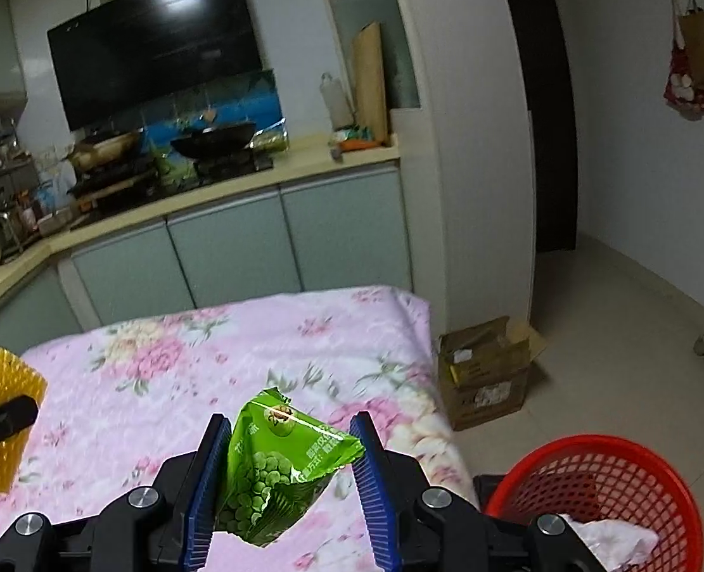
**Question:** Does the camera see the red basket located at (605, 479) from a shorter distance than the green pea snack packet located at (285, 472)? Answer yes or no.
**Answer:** No.

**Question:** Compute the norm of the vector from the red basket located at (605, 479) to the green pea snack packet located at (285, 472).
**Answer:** 0.342 m.

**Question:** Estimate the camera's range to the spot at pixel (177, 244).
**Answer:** 1.130 m.

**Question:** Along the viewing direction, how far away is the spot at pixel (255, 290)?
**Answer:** 1.255 m.

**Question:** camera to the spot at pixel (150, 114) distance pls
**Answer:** 1.404 m.

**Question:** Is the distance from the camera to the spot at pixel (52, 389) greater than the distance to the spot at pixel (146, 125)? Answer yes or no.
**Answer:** No.

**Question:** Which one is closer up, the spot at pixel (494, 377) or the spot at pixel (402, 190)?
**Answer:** The spot at pixel (494, 377).

